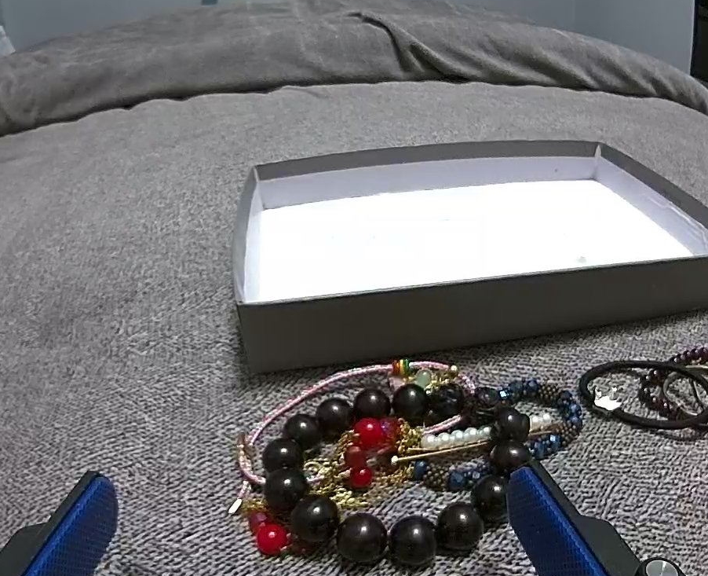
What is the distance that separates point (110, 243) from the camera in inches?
12.47

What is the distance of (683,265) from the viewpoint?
203 millimetres

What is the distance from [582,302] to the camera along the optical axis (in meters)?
0.203

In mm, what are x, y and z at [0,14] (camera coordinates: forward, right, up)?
(1574, -1622, 1379)

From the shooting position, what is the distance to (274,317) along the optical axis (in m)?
0.185

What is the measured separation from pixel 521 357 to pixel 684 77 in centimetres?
100.7

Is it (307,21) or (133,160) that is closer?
(133,160)

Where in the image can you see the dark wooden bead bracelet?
(376, 534)

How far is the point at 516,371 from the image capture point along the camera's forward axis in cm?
19.6

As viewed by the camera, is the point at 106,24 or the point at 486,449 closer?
the point at 486,449

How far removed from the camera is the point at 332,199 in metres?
0.357

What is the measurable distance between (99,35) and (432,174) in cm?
114.8

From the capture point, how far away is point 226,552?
0.127 meters

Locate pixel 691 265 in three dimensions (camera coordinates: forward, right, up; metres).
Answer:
(0.204, 0.173, 0.016)

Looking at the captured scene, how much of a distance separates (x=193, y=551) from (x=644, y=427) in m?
0.170

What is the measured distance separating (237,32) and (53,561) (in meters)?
0.915

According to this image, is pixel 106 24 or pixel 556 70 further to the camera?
pixel 106 24

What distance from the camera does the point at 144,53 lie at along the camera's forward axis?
74.6cm
